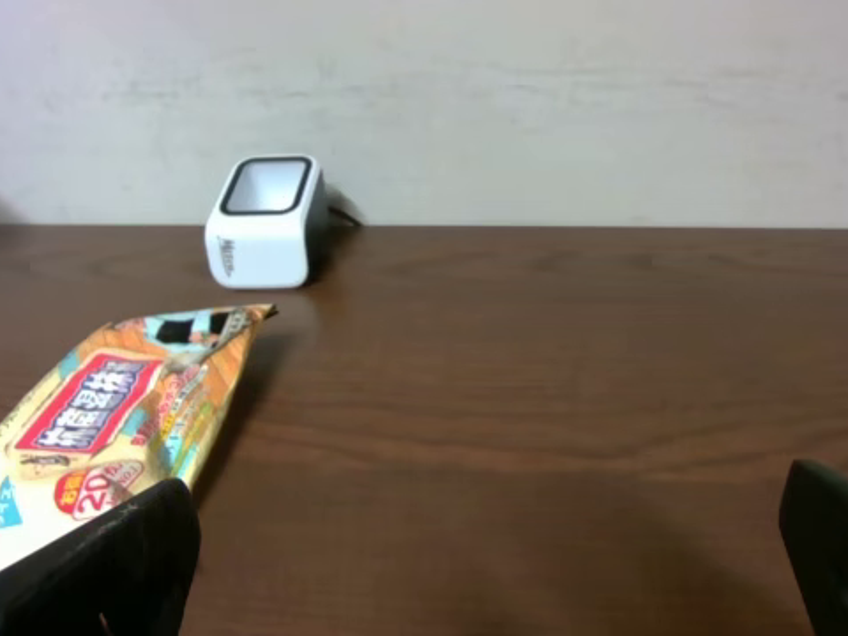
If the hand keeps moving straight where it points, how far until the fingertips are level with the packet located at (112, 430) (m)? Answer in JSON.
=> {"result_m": 0.175}
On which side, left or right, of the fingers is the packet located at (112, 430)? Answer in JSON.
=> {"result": "left"}
